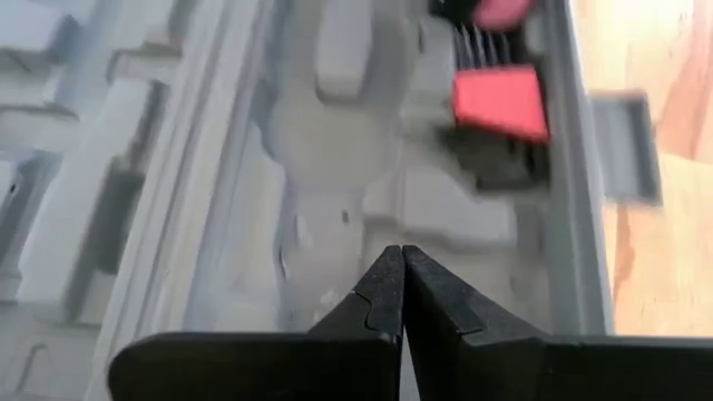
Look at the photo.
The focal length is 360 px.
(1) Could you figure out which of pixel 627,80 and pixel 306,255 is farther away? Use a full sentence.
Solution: Of the two, pixel 627,80 and pixel 306,255, the farther is pixel 627,80.
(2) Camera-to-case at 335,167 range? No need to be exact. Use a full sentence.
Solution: The z-distance from the camera to the case at 335,167 is 14 centimeters.
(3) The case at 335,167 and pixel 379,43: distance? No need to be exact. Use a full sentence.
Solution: Measured point to point, the case at 335,167 and pixel 379,43 are 6 centimeters apart.
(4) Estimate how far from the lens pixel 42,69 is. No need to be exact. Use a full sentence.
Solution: The distance from the camera to pixel 42,69 comes out to 15 centimeters.
